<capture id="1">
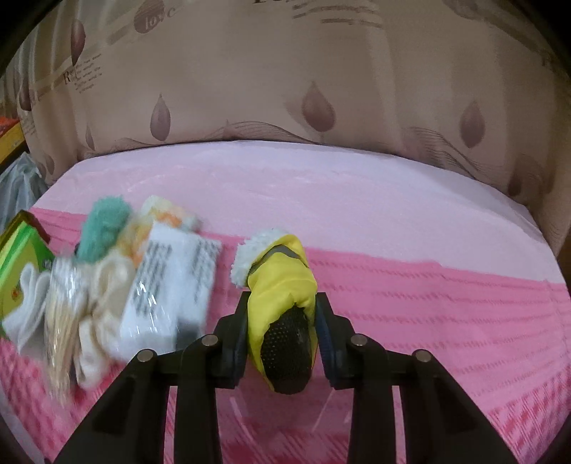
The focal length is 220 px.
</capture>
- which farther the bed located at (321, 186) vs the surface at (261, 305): The bed located at (321, 186).
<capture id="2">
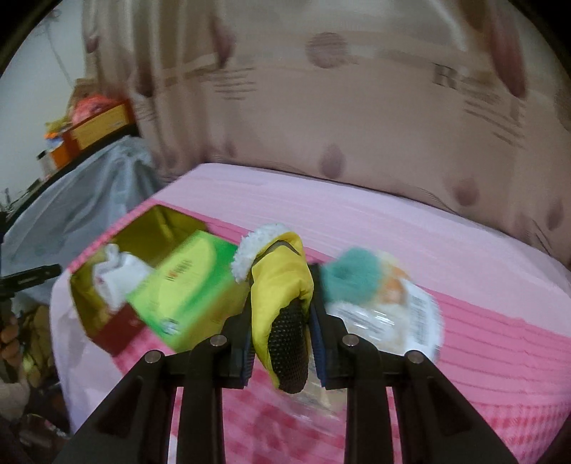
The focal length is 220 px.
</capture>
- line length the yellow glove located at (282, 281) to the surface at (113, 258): 32.9cm.
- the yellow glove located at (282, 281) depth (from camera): 10.1cm.
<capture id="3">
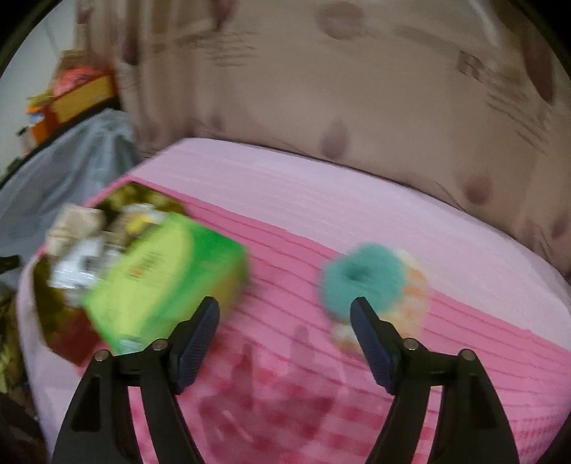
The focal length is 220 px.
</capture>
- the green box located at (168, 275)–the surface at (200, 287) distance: 2.9cm.
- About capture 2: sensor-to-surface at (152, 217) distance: 37.6cm.
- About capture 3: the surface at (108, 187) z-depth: 37.6cm.
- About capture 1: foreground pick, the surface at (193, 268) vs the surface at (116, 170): The surface at (193, 268).
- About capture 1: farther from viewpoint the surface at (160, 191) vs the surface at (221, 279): The surface at (160, 191).
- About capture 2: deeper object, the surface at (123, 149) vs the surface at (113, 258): The surface at (123, 149).
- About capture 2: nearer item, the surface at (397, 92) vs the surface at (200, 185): The surface at (397, 92).
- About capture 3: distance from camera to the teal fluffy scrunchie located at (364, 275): 17.8cm.
